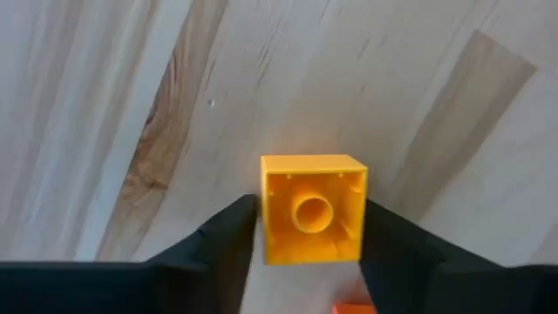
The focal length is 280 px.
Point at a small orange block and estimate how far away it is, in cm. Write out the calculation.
Pixel: (312, 183)
Edges: (262, 209), (364, 209)
Size in the image = 364 - 262 = 102 px
Real size ≈ 3.2 cm
Distance = focal length · real size / size in the image = 280 · 3.2 / 102 = 8.8 cm
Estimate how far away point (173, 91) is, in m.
0.097
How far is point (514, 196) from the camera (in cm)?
12.0
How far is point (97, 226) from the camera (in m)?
0.105
